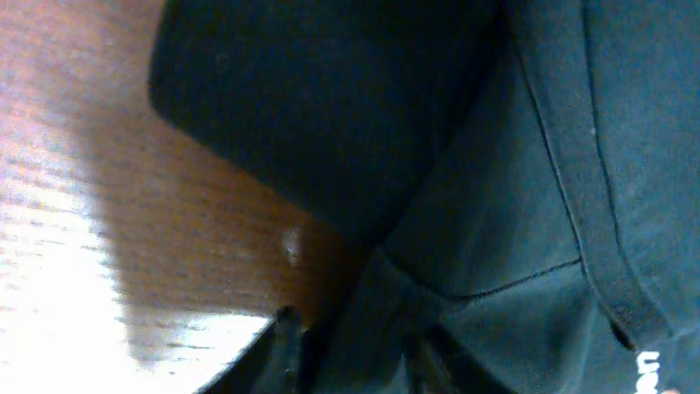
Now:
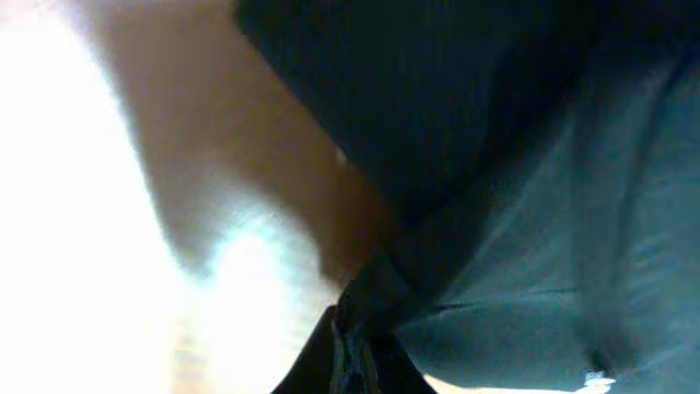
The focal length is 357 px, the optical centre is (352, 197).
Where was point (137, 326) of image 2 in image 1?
out of view
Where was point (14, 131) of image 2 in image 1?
out of view
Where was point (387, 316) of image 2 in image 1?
on the gripper
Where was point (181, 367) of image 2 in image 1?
out of view
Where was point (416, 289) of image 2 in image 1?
moved
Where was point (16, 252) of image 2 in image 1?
out of view
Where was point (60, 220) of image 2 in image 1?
out of view
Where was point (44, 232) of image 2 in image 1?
out of view
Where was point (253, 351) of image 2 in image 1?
out of view
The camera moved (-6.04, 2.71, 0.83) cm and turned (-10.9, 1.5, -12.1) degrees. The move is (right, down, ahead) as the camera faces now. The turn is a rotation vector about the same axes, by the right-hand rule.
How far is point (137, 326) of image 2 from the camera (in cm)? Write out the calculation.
Match in image 1: out of view, so can't triangulate
Estimated depth ≈ 10.0 cm
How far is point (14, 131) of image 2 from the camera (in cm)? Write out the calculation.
Match in image 1: out of view, so can't triangulate
Estimated depth ≈ 6.9 cm
